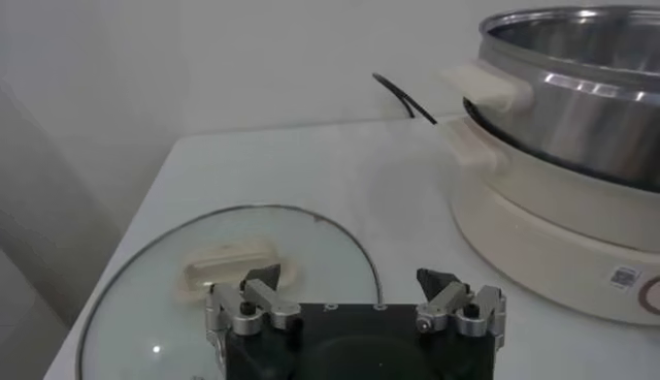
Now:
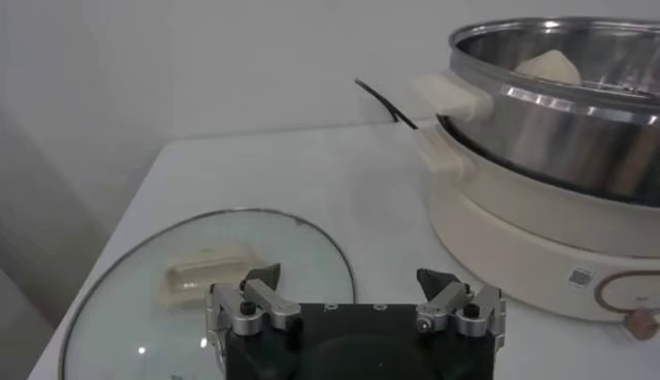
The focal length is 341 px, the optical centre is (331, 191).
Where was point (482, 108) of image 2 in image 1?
[520, 97]
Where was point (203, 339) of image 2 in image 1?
hidden
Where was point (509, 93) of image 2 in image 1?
[548, 80]
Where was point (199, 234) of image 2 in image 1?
[216, 231]
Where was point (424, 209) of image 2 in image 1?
[446, 206]
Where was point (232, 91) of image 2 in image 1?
[247, 87]
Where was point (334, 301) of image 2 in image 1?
[357, 300]
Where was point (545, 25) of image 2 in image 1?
[579, 14]
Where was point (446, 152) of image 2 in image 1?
[475, 145]
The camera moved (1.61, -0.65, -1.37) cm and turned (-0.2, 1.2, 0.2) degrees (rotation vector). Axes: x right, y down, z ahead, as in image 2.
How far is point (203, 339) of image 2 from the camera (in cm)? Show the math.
In image 1: hidden, so can't triangulate
Depth by eye ≈ 31.7 cm
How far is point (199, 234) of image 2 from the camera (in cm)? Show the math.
In image 1: (216, 231)
Lens distortion: small
Without the rotation = (216, 231) rotated by (0.2, -1.2, -0.2) degrees = (208, 230)
Disparity in x = 208 - 199 = 9 px, too small to triangulate
Depth by eye ≈ 43.2 cm
